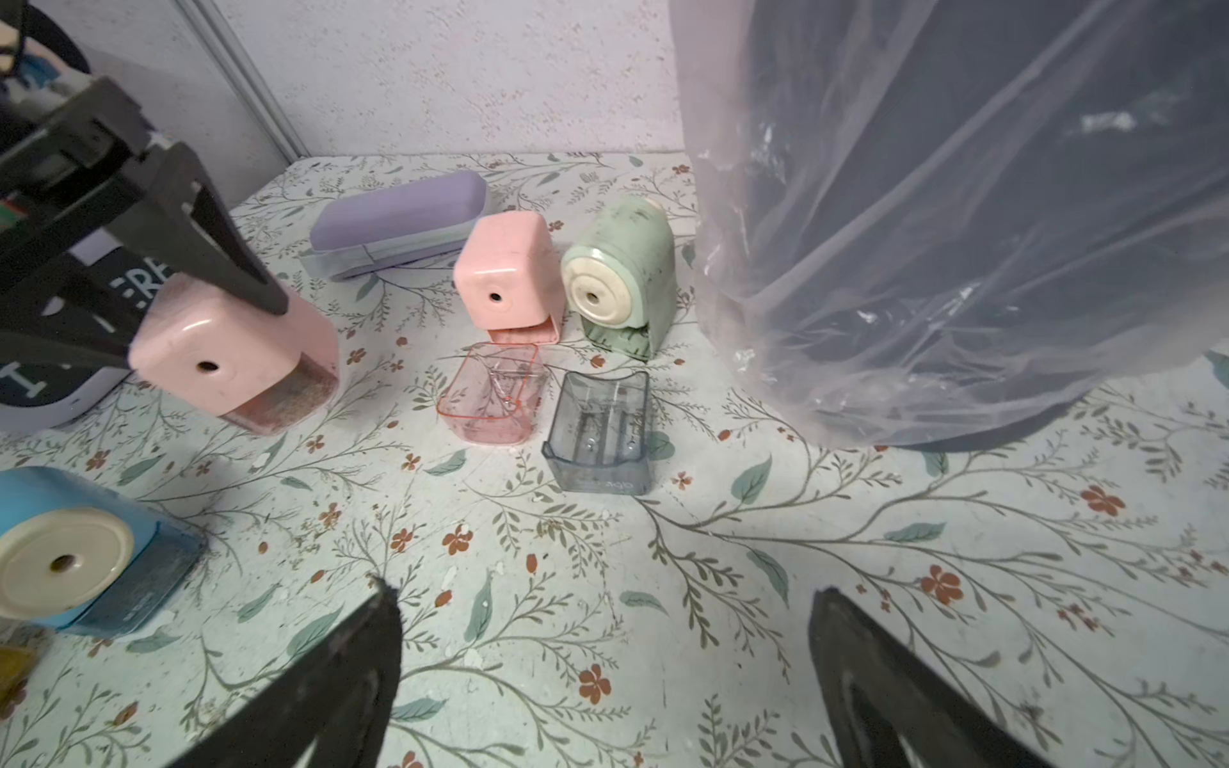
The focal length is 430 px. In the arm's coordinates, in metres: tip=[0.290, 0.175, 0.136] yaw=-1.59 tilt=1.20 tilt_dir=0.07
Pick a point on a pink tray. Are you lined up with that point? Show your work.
Pink tray: pixel (495, 399)
Where the gripper would land if lowered straight down: (669, 703)
Offset right in the image ≈ -0.111 m
Offset up in the image ≈ 0.168 m
Image right, in the arm's axes = (cos(yaw), sin(yaw)) = (cos(-1.59), sin(-1.59)) = (-0.019, -1.000)
Image up, in the arm's axes = (-sin(yaw), cos(yaw)) = (1.000, -0.019)
Move = offset right × image right + offset up × image up = -0.111 × (-0.019, -1.000) + 0.168 × (1.000, -0.019) = (0.170, 0.108) m
Goal = tip + move = (0.290, 0.175) + (0.170, 0.108) = (0.460, 0.283) m
Distance to move = √(0.170² + 0.108²) = 0.201 m
Lined up (within 0.02 m)? 0.201 ≥ 0.02, so no
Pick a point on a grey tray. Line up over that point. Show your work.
Grey tray: pixel (602, 431)
Where the gripper would land if lowered straight down: (669, 703)
Offset right in the image ≈ -0.032 m
Offset up in the image ≈ 0.134 m
Image right, in the arm's axes = (cos(yaw), sin(yaw)) = (cos(-1.59), sin(-1.59)) = (-0.019, -1.000)
Image up, in the arm's axes = (-sin(yaw), cos(yaw)) = (1.000, -0.019)
Move = offset right × image right + offset up × image up = -0.032 × (-0.019, -1.000) + 0.134 × (1.000, -0.019) = (0.135, 0.029) m
Goal = tip + move = (0.290, 0.175) + (0.135, 0.029) = (0.425, 0.204) m
Distance to move = √(0.135² + 0.029²) = 0.138 m
Already lined up (within 0.02 m)? 0.138 ≥ 0.02, so no
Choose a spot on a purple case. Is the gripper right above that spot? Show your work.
Purple case: pixel (400, 219)
Where the gripper would land if lowered straight down: (669, 703)
Offset right in the image ≈ -0.223 m
Offset up in the image ≈ 0.349 m
Image right, in the arm's axes = (cos(yaw), sin(yaw)) = (cos(-1.59), sin(-1.59)) = (-0.019, -1.000)
Image up, in the arm's axes = (-sin(yaw), cos(yaw)) = (1.000, -0.019)
Move = offset right × image right + offset up × image up = -0.223 × (-0.019, -1.000) + 0.349 × (1.000, -0.019) = (0.353, 0.216) m
Goal = tip + move = (0.290, 0.175) + (0.353, 0.216) = (0.643, 0.391) m
Distance to move = √(0.353² + 0.216²) = 0.414 m
Lined up (within 0.02 m)? 0.414 ≥ 0.02, so no
